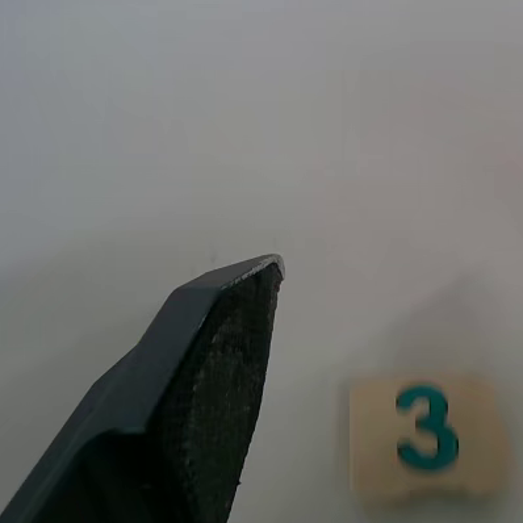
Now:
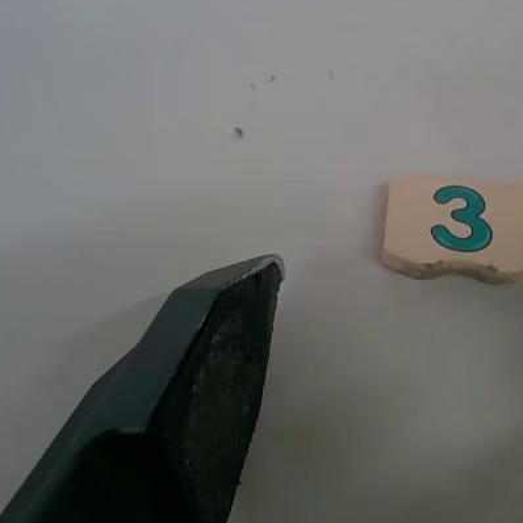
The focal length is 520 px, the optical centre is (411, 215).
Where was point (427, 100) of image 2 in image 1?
[375, 264]
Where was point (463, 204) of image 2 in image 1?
[425, 406]
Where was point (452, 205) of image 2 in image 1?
[415, 411]
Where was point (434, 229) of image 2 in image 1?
[400, 451]
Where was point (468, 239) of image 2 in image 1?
[435, 458]
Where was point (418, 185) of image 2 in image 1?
[378, 391]
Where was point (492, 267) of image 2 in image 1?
[463, 489]
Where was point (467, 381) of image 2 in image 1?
out of view
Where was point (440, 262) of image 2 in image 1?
[410, 492]
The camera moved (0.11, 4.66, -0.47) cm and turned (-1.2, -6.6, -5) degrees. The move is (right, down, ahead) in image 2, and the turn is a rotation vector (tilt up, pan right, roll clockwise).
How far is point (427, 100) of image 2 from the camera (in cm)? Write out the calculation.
Match in image 1: (375, 264)
Lens distortion: small
Without the rotation = (375, 264) rotated by (1.2, 6.6, 5) degrees = (431, 252)
Disparity in y = 252 - 100 = 152 px
Pixels from centre = 252 - 215 = 37 px
Depth = (focal length * move down - pixels from centre * move ahead) / disparity = (520 * 4.66 - 37 * (-0.47)) / 152 = (2423.2 - (-17.39)) / 152 = 2440.59 / 152 = 16.1 cm
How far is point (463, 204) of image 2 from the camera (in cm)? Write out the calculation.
Match in image 1: (425, 406)
Lens distortion: small
Without the rotation = (425, 406) rotated by (1.2, 6.6, 5) degrees = (469, 398)
Disparity in y = 398 - 204 = 194 px
Pixels from centre = 398 - 215 = 183 px
Depth = (focal length * move down - pixels from centre * move ahead) / disparity = (520 * 4.66 - 183 * (-0.47)) / 194 = (2423.2 - (-86.01)) / 194 = 2509.21 / 194 = 12.9 cm
